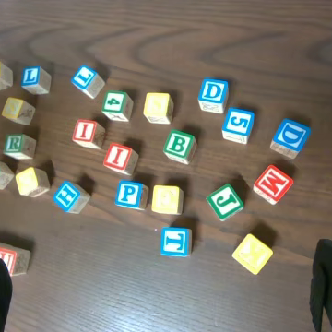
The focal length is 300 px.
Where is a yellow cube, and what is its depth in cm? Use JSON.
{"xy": [168, 197], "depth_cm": 34.5}
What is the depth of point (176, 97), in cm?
40.5
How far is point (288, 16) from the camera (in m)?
0.388
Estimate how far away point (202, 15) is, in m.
0.424
